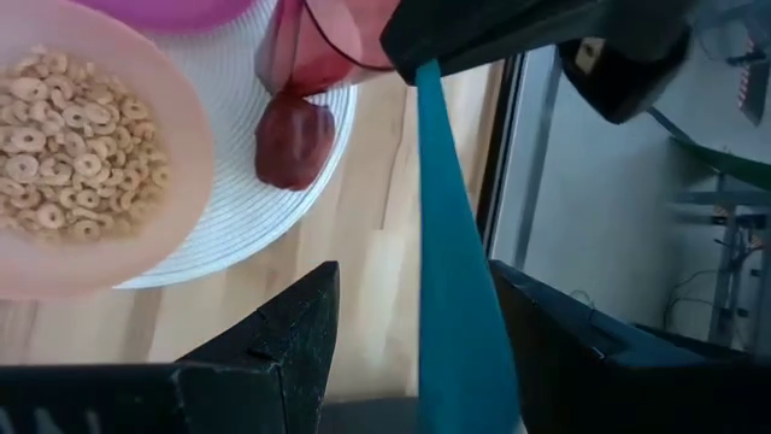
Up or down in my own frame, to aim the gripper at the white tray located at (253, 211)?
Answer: down
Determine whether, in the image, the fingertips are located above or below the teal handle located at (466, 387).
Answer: above
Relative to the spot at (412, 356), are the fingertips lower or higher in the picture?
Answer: higher
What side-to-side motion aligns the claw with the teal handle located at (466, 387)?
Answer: 0.6 centimetres to the right
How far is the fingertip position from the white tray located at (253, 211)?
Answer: 26.3 centimetres
